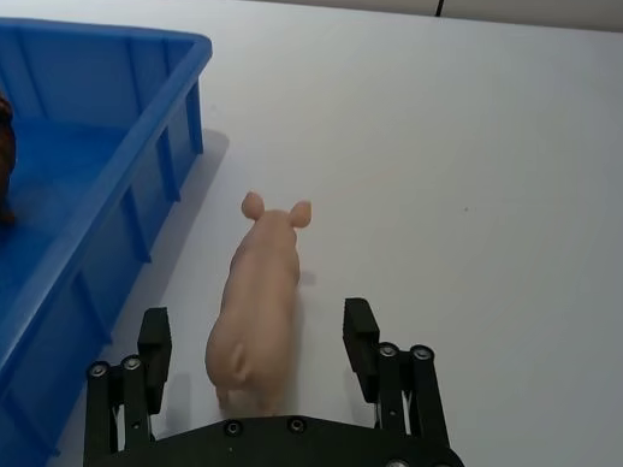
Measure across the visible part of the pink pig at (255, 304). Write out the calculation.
Physical span ≈ 2.9 cm
Endpoints: (221, 301), (298, 309)
Span in the image = √((298 − 221)² + (309 − 301)²) = 77 px
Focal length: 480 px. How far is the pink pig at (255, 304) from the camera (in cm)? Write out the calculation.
Distance = focal length × physical span / span in the image = 480 × 2.9 / 77 = 18.1 cm
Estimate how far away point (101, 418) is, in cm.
13.0
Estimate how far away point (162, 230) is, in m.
0.266
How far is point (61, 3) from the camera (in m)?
0.515
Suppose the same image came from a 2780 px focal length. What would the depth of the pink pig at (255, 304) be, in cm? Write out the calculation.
Distance = focal length × physical span / span in the image = 2780 × 2.9 / 77 = 104.7 cm
